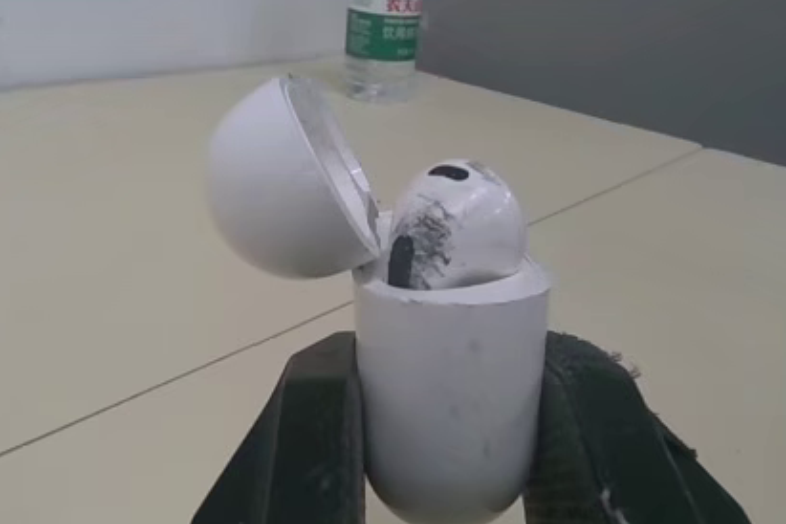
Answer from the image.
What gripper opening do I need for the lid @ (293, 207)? Around 1.6 cm across.
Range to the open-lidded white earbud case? Maybe 7.2 cm.
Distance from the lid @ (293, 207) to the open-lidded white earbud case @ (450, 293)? Somewhere around 1.7 cm.
